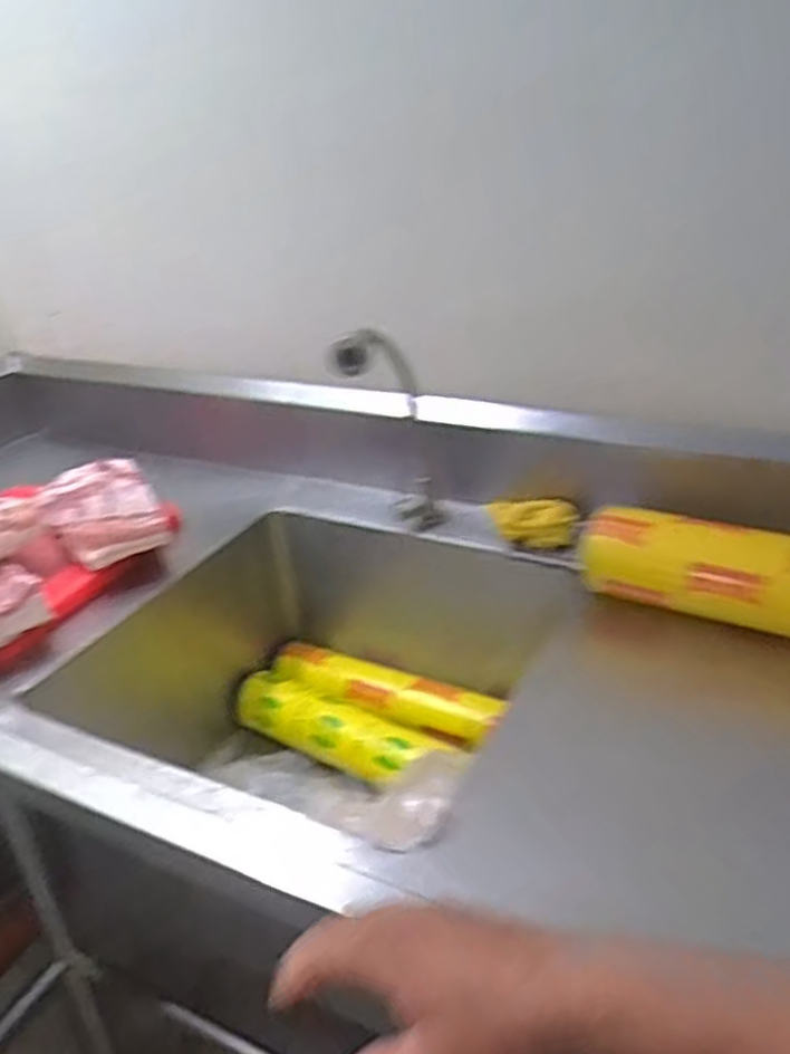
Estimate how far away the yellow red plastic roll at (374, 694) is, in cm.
128.1
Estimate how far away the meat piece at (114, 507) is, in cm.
117.7
